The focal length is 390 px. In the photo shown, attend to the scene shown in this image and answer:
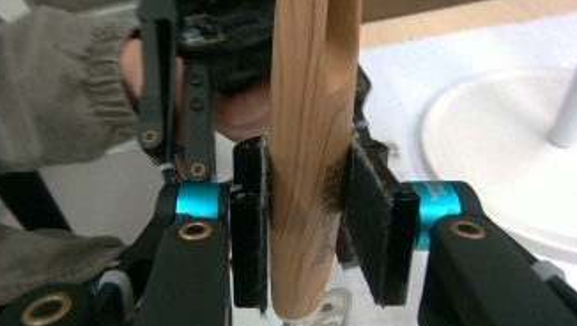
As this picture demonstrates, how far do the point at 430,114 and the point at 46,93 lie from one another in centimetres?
31.5

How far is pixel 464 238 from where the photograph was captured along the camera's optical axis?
0.07 metres

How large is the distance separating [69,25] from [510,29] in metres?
0.46

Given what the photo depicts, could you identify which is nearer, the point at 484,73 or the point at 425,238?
the point at 425,238

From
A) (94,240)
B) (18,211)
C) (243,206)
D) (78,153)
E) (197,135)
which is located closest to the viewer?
(243,206)

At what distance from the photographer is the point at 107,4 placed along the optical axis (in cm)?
246.4

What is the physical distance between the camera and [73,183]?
137.8 centimetres

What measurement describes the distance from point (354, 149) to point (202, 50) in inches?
3.53

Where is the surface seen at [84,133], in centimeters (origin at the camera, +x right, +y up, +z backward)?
(-14.9, 2.1, -27.1)

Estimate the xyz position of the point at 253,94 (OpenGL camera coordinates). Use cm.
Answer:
(-1.8, 3.5, -19.6)

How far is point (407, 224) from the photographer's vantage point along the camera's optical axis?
72 millimetres

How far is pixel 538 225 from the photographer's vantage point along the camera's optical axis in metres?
0.27

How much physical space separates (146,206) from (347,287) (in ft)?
3.61

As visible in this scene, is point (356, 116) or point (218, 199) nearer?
point (218, 199)

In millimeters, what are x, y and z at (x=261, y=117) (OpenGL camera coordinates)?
(-15, 25, -208)

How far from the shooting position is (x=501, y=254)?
6.1cm

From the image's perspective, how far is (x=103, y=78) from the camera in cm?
25.1

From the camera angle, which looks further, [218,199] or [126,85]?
[126,85]

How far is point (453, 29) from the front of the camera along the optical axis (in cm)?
48.8

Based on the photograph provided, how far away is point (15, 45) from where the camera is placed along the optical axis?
253mm

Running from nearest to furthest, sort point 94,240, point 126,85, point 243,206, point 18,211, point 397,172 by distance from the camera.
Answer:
point 243,206 < point 126,85 < point 397,172 < point 94,240 < point 18,211

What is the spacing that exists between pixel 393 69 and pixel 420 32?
0.10m

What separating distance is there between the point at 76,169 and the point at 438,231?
1607 mm
